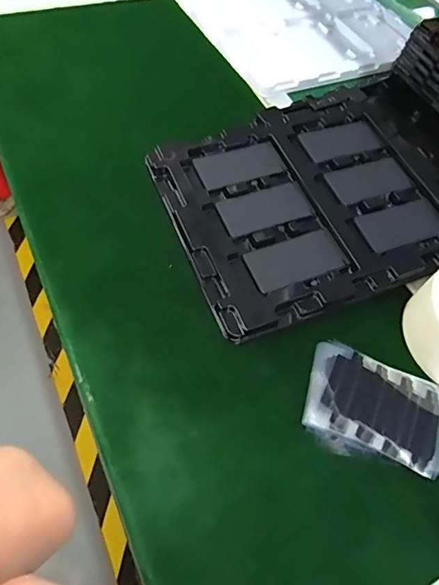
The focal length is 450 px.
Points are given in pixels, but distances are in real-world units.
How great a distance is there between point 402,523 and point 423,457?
0.05 metres

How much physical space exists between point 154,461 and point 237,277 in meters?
0.16

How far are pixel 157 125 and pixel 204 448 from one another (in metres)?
0.34

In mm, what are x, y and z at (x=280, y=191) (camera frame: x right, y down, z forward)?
(61, -102, 447)

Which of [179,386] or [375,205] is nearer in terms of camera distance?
[179,386]

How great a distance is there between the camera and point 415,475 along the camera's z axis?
34.4 centimetres

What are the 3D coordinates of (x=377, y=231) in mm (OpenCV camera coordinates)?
(152, -59, 432)

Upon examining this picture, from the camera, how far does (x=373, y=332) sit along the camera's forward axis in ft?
1.32

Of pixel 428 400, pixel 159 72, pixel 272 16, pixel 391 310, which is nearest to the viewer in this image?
pixel 428 400

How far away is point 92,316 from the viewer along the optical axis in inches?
14.64

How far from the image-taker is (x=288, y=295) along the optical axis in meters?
0.39

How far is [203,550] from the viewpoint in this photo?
0.982ft

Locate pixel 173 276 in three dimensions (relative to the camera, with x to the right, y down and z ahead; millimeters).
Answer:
(-41, -15, 402)

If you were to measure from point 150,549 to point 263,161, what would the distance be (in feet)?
1.16

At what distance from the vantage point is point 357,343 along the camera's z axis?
0.39 metres

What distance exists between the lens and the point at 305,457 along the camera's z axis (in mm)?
340

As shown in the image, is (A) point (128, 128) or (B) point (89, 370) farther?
(A) point (128, 128)

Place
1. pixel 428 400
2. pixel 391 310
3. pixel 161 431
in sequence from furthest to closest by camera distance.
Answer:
pixel 391 310, pixel 428 400, pixel 161 431

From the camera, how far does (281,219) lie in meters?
0.43

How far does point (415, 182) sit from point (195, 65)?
308mm

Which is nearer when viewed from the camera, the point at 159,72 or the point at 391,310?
the point at 391,310

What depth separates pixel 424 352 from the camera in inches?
14.47

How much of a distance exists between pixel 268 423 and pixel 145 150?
0.30 m
